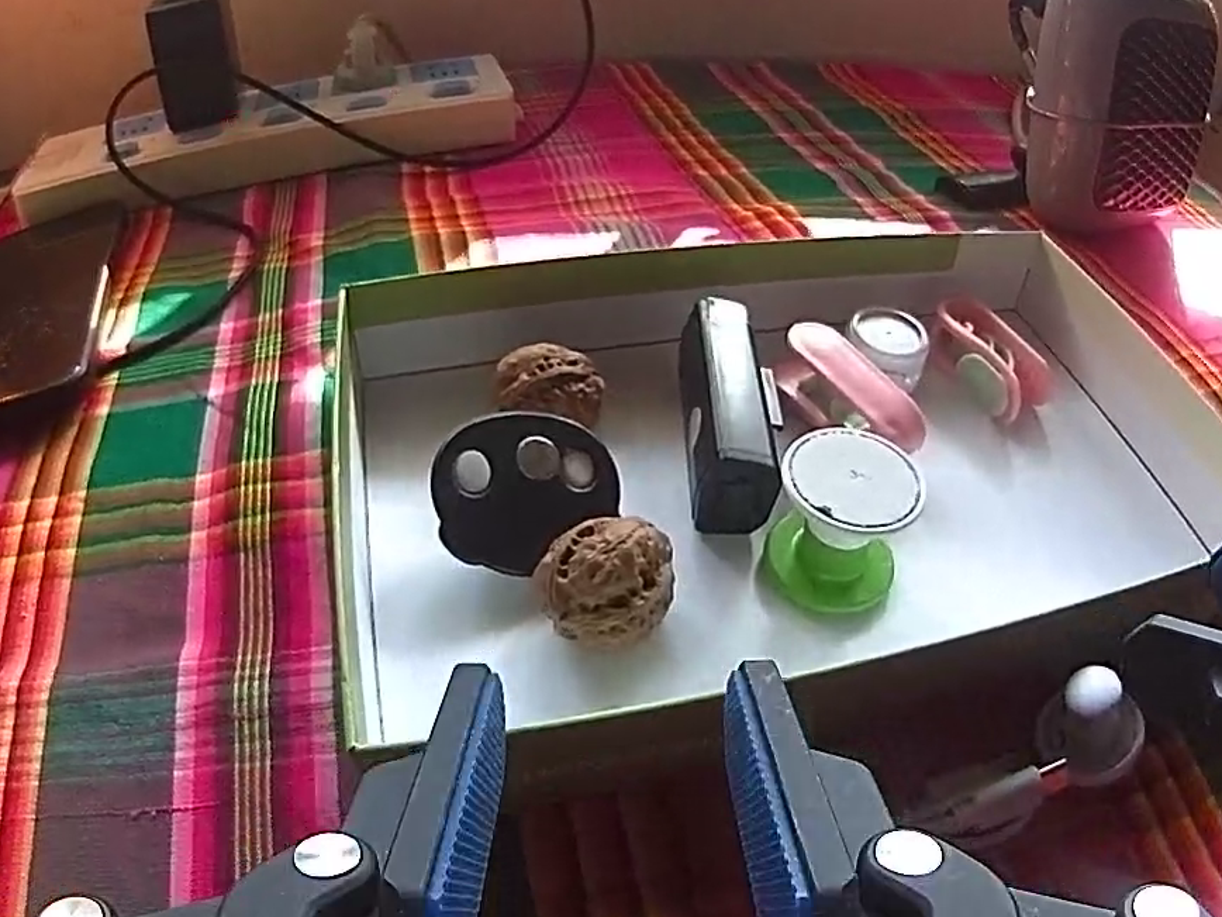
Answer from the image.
Give me the width of the walnut seen at (607, 575), please. (in centimetres)

2.9 cm.

Looking at this photo, what's the depth of the walnut seen at (607, 575)? (in centimetres)

17.7 cm.

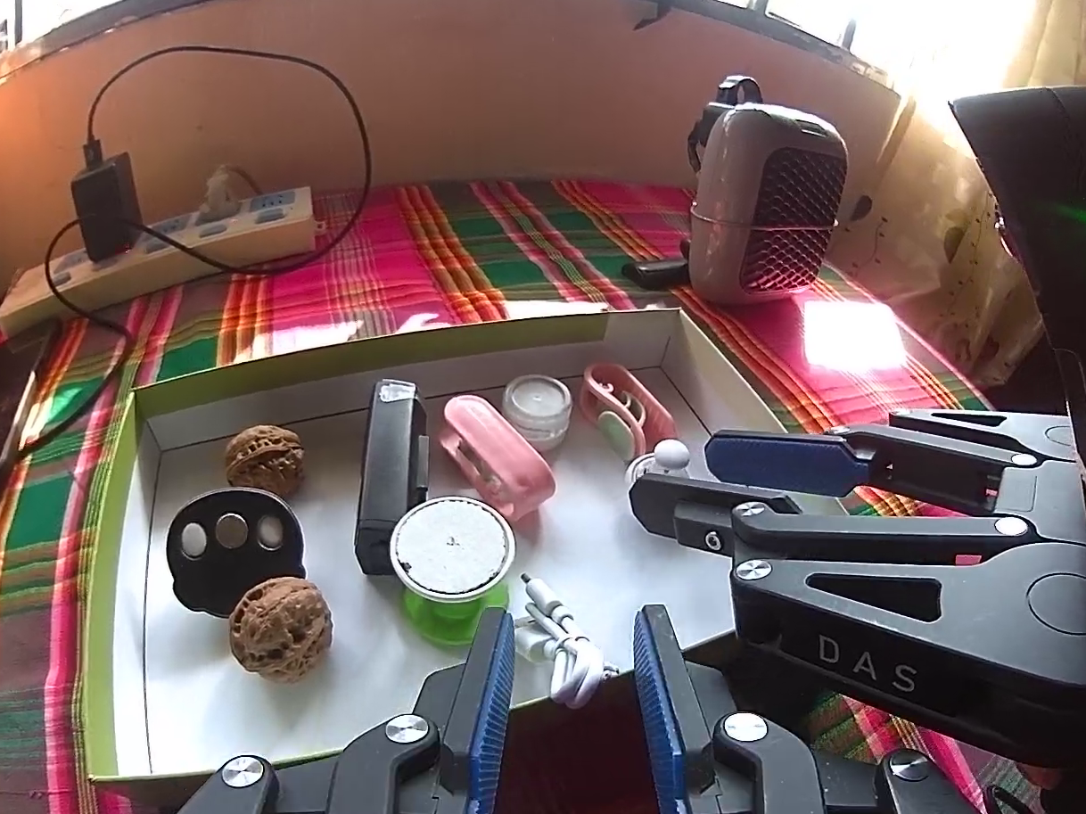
Give me the width of the pink clip seen at (509, 474), please. (in centimetres)

2.4 cm.

Looking at this photo, what's the depth of the pink clip seen at (509, 474)? (in centimetres)

17.8 cm.

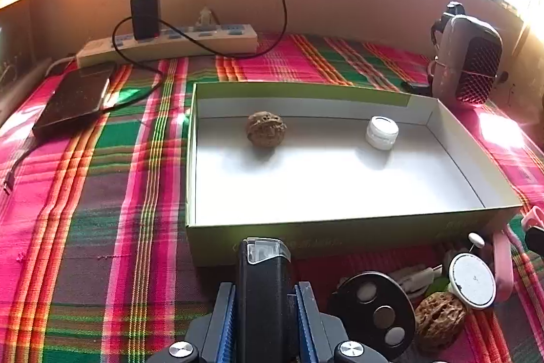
Looking at this photo, what's the depth of the power strip? (in centimetres)

34.8 cm.

